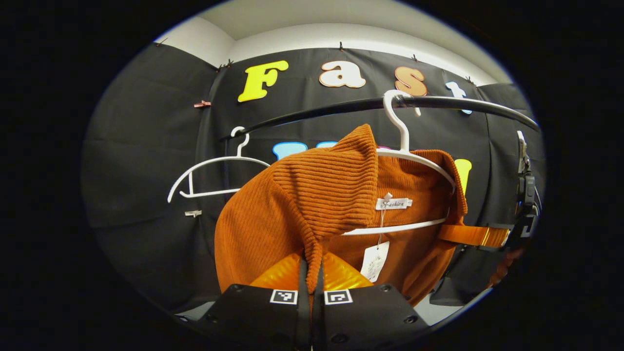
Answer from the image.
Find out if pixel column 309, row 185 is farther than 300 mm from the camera nope
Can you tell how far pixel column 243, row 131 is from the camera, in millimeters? 348 mm
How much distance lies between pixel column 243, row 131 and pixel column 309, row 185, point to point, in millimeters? 320 mm
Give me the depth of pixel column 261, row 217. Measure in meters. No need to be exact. 0.13 m
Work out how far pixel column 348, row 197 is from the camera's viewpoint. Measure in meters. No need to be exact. 0.11 m
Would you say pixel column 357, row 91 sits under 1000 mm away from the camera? yep
